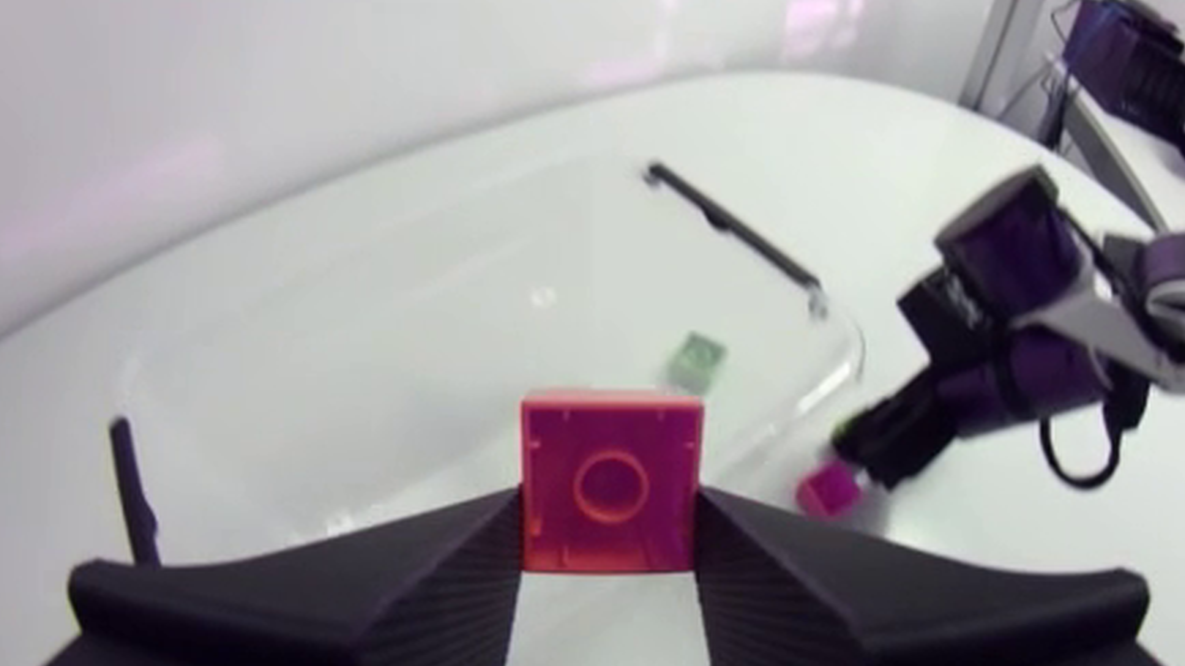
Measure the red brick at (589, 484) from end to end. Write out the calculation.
Real size: about 3.0 cm
Edges: (520, 484), (697, 484)
Size in the image = 697 - 520 = 177 px
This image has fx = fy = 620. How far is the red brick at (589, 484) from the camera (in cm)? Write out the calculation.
Distance = focal length * real size / size in the image = 620 * 3.0 / 177 = 10.5 cm
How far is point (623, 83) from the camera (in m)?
0.727
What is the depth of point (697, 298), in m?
0.304
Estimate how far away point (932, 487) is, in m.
0.386
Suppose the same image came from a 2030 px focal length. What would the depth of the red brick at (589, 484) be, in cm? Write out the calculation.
Distance = focal length * real size / size in the image = 2030 * 3.0 / 177 = 34.4 cm
